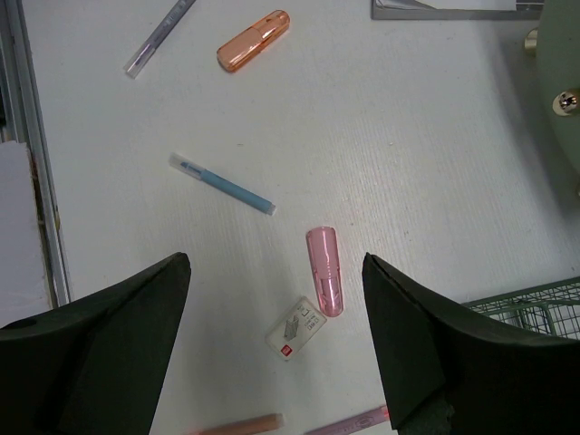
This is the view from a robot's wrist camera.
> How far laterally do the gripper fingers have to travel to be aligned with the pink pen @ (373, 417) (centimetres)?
8.4 centimetres to the right, roughly.
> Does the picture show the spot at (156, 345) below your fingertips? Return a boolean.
True.
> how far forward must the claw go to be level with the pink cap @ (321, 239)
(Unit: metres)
0.121 metres in the pointing direction.
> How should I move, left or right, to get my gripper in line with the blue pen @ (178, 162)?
I'd say left.
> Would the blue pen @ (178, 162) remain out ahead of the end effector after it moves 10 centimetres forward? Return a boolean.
True
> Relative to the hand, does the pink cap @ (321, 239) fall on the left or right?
Right, no doubt.
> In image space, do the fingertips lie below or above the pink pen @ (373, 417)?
The fingertips appear above the pink pen @ (373, 417) in the 2D image.
